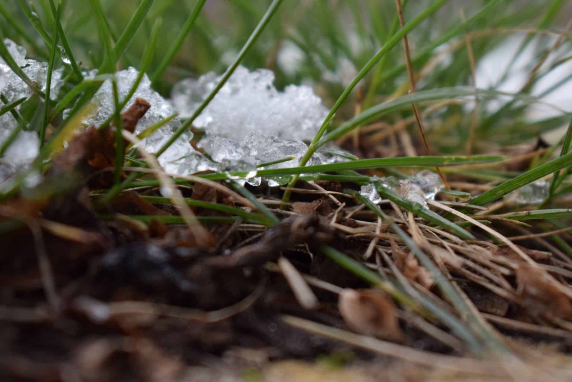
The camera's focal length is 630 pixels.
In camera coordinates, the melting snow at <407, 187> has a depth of 0.162 m.
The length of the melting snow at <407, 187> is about 0.021 m.
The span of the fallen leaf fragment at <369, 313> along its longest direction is 0.014 m.
